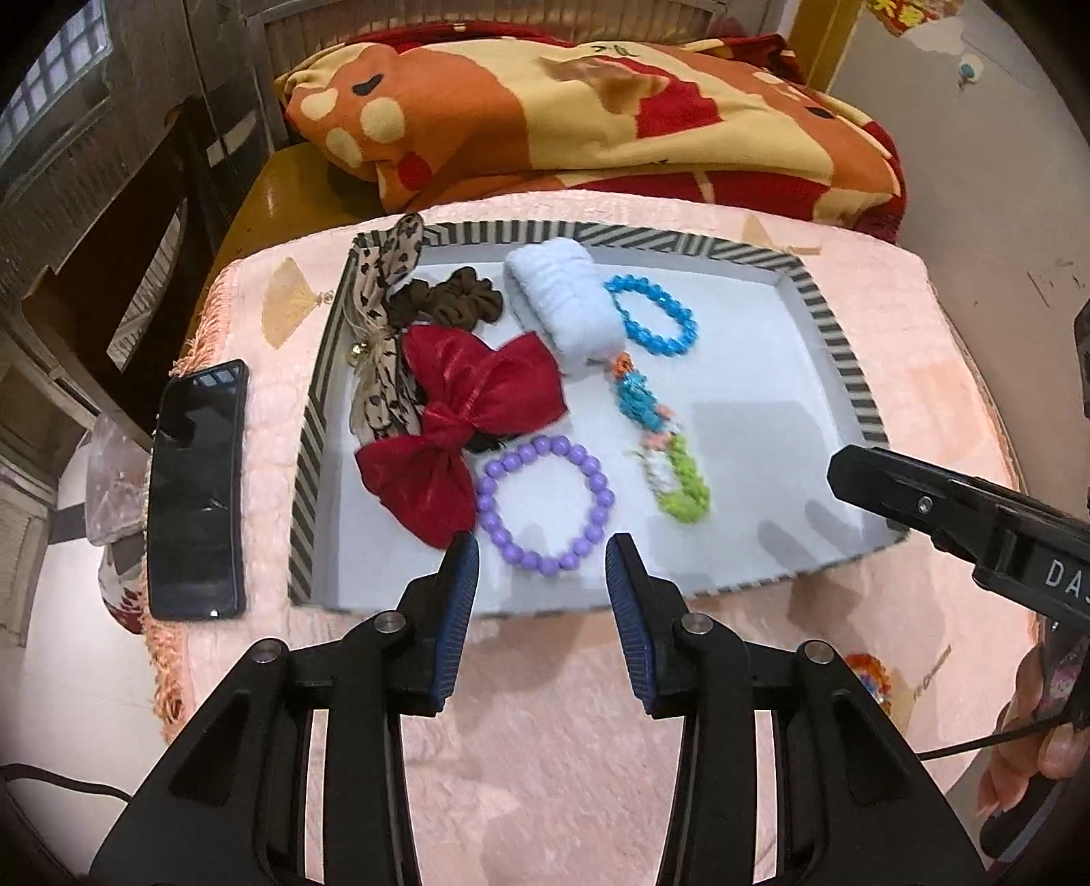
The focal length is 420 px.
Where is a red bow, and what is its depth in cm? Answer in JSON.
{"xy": [505, 392], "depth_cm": 19.3}
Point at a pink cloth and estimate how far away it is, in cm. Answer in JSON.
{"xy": [543, 776], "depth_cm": 15.1}
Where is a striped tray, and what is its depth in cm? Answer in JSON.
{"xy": [770, 392], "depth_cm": 24.6}
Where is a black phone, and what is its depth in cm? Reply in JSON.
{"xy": [195, 506], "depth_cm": 17.8}
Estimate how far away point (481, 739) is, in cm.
15.7
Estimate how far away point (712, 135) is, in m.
0.253
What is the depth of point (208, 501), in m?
0.180
